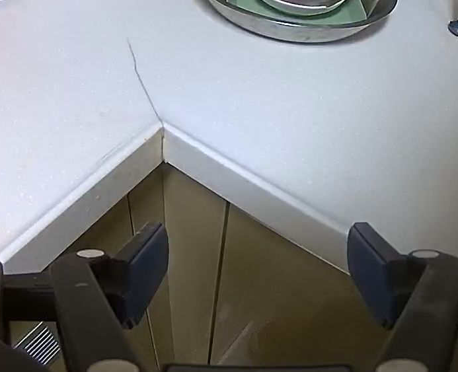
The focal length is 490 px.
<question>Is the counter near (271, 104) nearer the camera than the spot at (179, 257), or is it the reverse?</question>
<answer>The nearer one is the counter near (271, 104).</answer>
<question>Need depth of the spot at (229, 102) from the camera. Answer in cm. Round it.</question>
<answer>Close to 38 centimeters.</answer>
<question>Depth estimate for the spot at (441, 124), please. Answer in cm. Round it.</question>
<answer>Around 38 centimeters.</answer>
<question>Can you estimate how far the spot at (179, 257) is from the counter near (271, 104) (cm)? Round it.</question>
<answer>~24 centimeters</answer>
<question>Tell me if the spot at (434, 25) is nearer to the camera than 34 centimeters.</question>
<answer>No.</answer>
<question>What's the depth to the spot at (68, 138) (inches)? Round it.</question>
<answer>It's 13 inches away.</answer>
